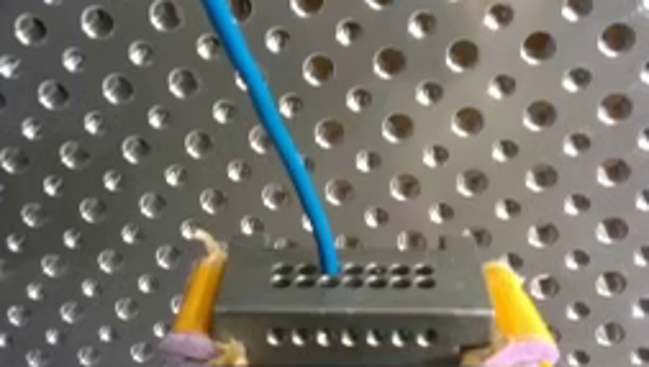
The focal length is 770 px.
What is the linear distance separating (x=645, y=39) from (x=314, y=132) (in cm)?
9.4

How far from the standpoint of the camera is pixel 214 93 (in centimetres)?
22.5

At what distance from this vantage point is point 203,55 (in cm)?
22.0

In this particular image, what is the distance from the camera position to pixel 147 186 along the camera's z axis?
244 mm

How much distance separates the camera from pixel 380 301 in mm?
116

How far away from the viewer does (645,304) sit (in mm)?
248

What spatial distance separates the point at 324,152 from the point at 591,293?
0.10 meters

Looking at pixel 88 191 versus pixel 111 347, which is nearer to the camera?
pixel 88 191

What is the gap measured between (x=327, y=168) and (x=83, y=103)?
75mm

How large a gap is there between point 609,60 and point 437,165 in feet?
0.18

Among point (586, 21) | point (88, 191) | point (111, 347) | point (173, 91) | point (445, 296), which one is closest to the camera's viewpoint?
point (445, 296)

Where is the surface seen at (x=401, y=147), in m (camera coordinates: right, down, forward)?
(0.023, -0.011, 0.227)

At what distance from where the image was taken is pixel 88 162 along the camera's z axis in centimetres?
24.3

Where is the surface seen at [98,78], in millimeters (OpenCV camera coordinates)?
(-66, -31, 227)

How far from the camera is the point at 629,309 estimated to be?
0.25m

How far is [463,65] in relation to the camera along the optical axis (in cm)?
21.5

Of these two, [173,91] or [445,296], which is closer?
[445,296]

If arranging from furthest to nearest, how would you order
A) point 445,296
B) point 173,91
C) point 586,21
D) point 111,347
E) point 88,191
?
point 111,347 > point 88,191 > point 173,91 > point 586,21 > point 445,296

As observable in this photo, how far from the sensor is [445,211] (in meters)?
0.24

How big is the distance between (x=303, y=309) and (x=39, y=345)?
200 mm

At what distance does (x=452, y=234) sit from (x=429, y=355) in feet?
0.41

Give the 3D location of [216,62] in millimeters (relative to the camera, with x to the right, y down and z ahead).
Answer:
(-31, -34, 220)
